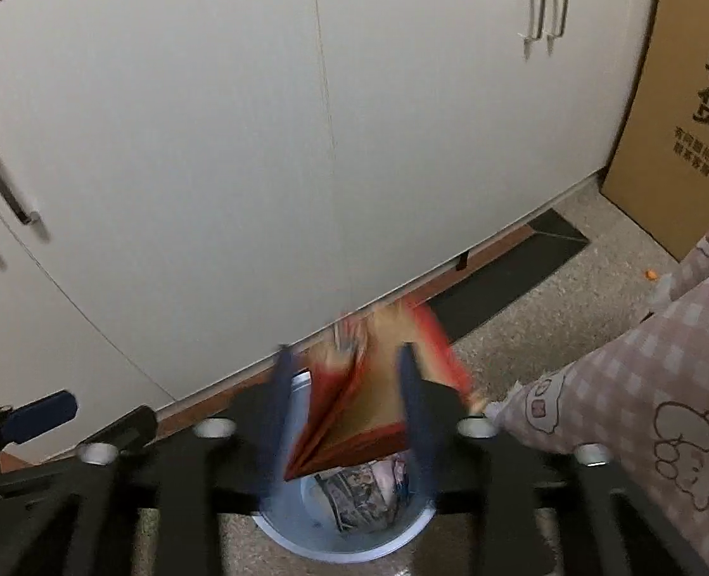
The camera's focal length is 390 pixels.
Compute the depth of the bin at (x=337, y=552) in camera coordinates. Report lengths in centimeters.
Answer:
Roughly 36.0 cm.
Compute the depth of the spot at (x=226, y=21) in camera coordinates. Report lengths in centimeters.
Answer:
Roughly 27.5 cm.
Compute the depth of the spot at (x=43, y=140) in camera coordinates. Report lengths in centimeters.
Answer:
Roughly 25.2 cm.
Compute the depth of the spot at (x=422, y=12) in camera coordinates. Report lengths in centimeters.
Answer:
Roughly 36.4 cm.
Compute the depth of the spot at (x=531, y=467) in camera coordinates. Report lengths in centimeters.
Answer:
Roughly 6.8 cm.
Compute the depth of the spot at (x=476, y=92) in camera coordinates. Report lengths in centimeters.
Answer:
Roughly 50.1 cm.
